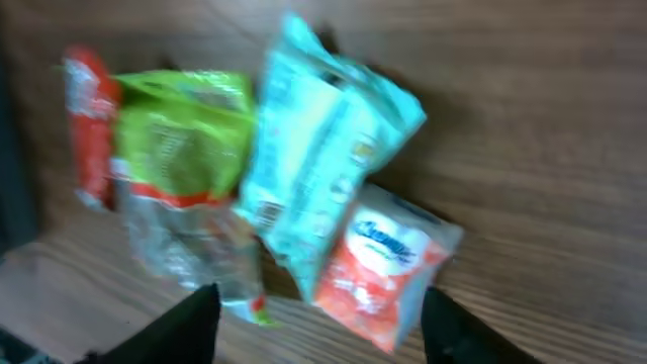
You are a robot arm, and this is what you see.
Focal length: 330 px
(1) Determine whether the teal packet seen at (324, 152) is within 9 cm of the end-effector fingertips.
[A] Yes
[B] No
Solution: A
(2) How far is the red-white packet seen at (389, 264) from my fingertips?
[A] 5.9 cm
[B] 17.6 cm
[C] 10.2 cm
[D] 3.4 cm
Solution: A
